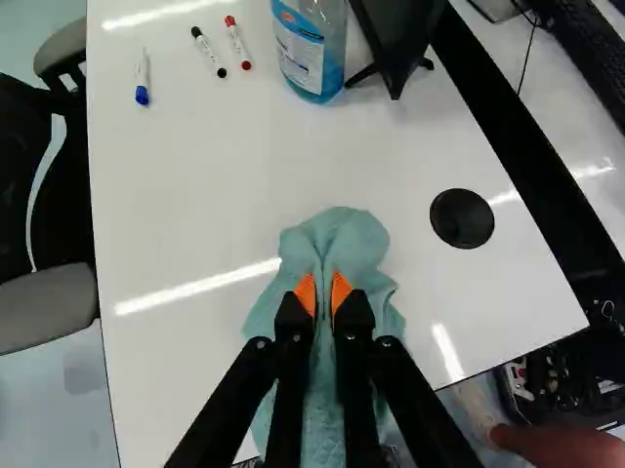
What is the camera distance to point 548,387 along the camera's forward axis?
81.0cm

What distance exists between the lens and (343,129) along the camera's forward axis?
365 millimetres

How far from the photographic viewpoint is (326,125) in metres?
0.367

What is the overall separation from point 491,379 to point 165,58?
1.433 meters

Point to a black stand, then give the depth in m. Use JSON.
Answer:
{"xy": [393, 40], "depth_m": 0.290}

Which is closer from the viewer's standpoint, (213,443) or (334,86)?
(213,443)

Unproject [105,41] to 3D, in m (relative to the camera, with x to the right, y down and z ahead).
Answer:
(-0.407, -0.382, 0.417)

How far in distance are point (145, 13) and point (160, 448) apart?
0.725 m

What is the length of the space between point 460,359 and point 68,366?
1.508m

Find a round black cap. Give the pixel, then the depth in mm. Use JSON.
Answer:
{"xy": [462, 218], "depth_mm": 325}

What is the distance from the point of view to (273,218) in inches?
12.98

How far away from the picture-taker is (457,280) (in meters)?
0.307

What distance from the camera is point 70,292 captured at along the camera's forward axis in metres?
0.300

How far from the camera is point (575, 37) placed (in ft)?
1.222

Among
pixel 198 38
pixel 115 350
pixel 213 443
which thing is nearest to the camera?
pixel 213 443

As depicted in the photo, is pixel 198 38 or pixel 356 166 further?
pixel 198 38

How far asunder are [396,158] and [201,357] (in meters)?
0.381

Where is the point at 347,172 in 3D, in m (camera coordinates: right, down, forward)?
(0.037, -0.107, 0.347)

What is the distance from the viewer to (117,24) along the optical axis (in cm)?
42.7

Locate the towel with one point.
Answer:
(337, 239)

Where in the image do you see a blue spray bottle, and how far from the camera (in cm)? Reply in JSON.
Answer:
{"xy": [310, 48], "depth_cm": 29.5}
